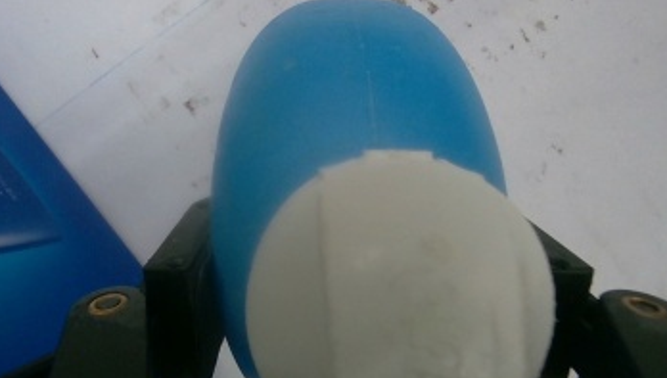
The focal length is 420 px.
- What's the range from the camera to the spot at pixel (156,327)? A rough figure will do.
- Approx. 7 centimetres.
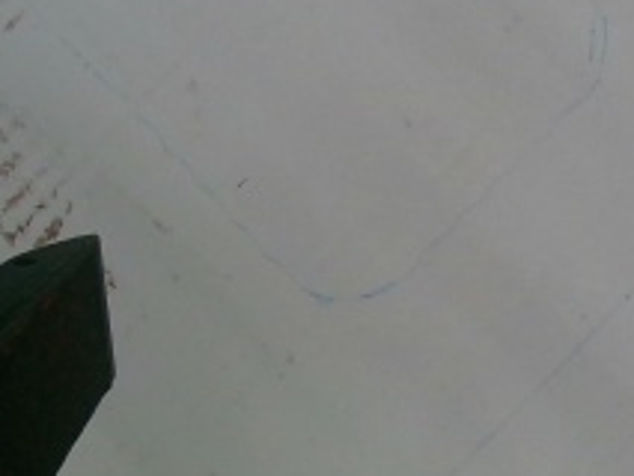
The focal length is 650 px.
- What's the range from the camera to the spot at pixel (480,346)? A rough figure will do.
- Approx. 27 centimetres.
